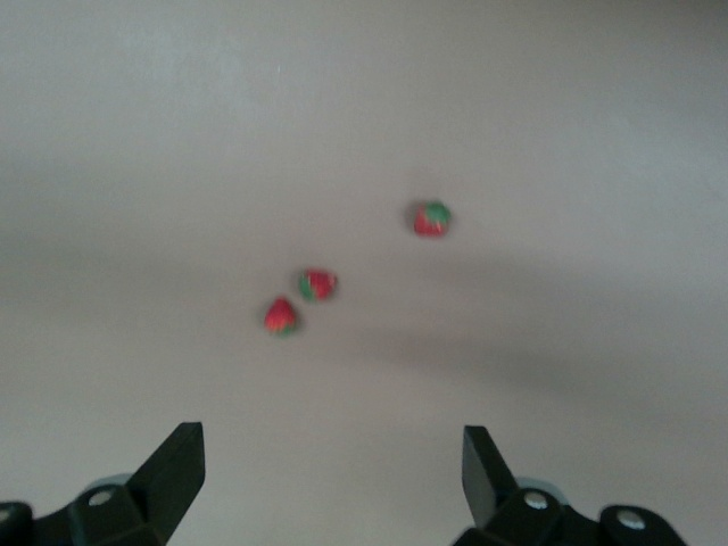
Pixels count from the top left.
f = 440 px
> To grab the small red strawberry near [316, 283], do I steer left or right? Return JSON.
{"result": "left"}
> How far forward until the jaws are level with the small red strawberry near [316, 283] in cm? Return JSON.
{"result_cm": 26.6}
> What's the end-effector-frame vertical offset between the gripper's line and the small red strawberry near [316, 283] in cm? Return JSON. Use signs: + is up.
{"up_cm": 2.1}
